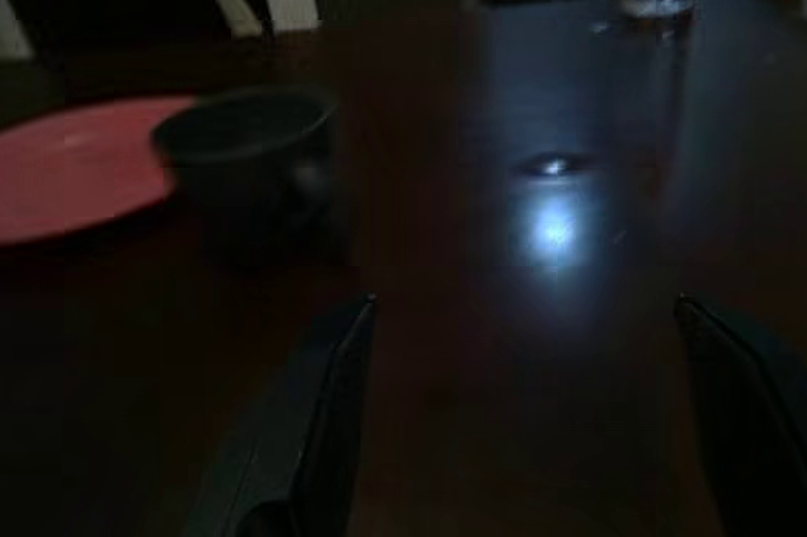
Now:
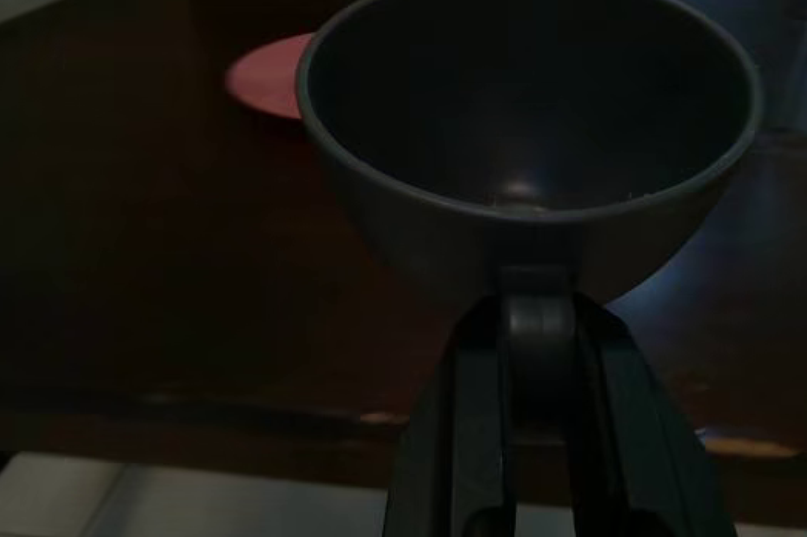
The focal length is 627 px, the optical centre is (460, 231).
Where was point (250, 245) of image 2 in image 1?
out of view
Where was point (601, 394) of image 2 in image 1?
on the gripper
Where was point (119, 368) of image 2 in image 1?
out of view
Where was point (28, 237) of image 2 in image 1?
out of view
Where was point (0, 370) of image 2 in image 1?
out of view
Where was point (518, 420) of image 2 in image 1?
on the gripper
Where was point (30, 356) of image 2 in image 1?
out of view
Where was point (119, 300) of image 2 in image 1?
out of view
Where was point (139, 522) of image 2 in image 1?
out of view
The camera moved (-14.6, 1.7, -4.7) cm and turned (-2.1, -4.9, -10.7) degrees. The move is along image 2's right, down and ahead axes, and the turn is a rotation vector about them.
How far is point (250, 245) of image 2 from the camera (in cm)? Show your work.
In image 1: out of view, so can't triangulate
Depth by eye ≈ 29.9 cm
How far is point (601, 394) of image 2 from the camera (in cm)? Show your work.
In image 1: it moves with the camera, so can't triangulate
Depth by eye ≈ 8.0 cm
